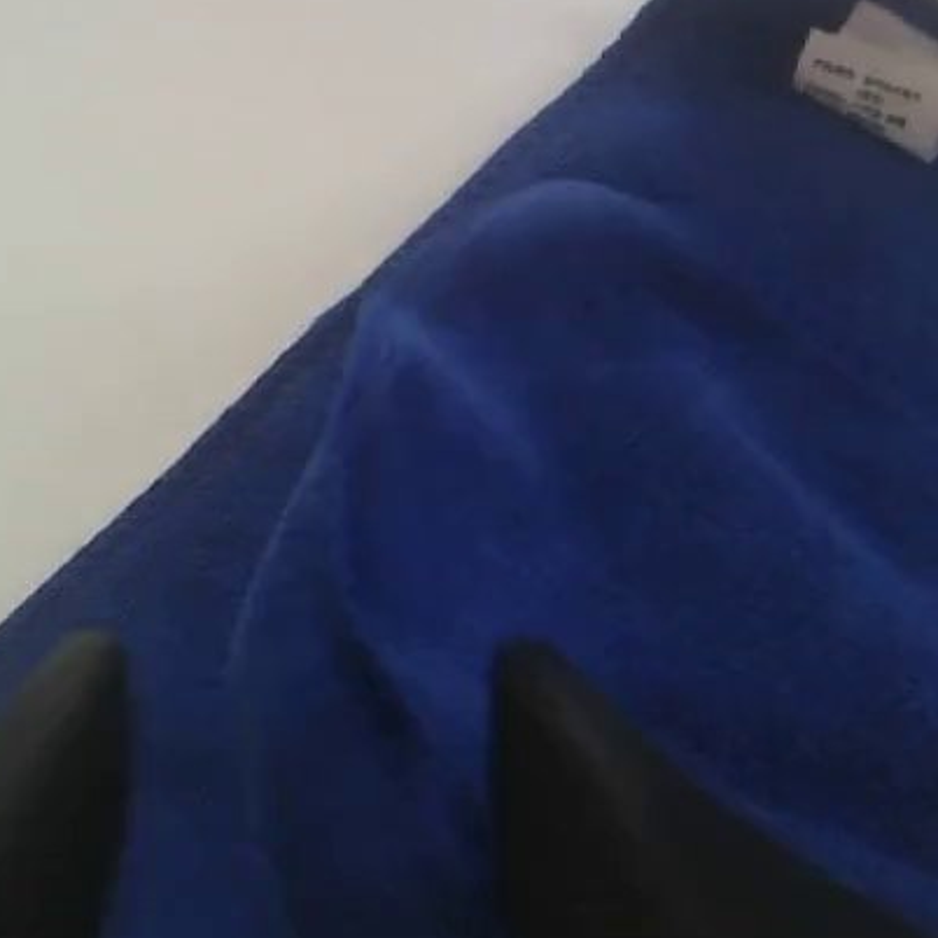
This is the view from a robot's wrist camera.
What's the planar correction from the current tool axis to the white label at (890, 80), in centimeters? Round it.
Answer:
right by 10 and up by 6
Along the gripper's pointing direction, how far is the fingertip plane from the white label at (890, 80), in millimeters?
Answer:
93
